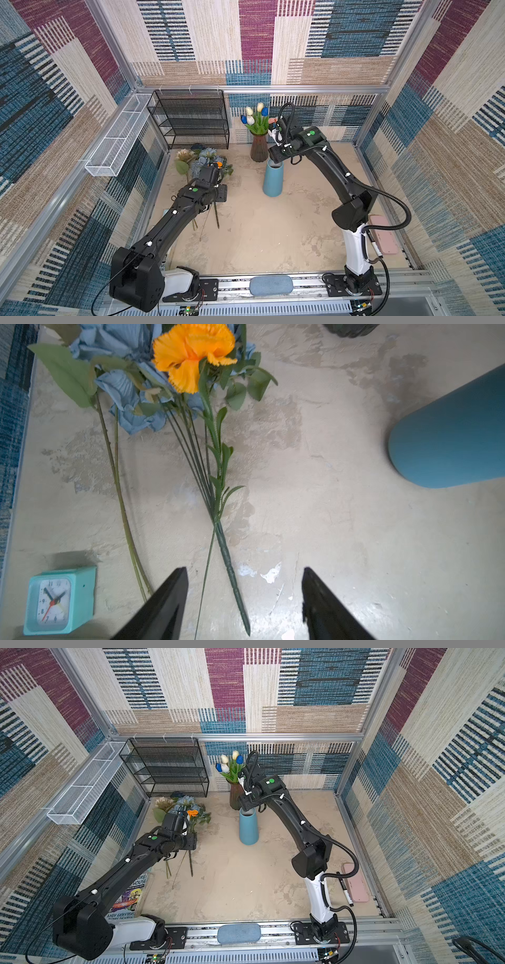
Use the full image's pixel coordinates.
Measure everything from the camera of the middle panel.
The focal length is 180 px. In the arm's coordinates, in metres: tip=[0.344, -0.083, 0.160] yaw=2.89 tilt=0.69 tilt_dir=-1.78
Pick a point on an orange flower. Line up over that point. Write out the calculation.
Orange flower: at (191, 353)
Spot straight below the gripper: (244, 542)
Offset right in the image: about -0.041 m
Offset up in the image: about 0.156 m
Image right, in the arm's axes = (cos(yaw), sin(yaw)) = (cos(2.89), sin(2.89)) = (-0.969, 0.249)
Image up, in the arm's axes = (-sin(yaw), cos(yaw)) = (-0.249, -0.969)
Move = offset right * image right + offset up * image up = -0.041 * (-0.969, 0.249) + 0.156 * (-0.249, -0.969) = (0.001, -0.161) m
Goal = tip + move = (0.344, -0.083) + (0.001, -0.161) = (0.345, -0.244) m
Distance to move = sqrt(0.001^2 + (-0.161)^2) = 0.161 m
Lined up to begin with (within 0.02 m)? 0.161 >= 0.02, so no
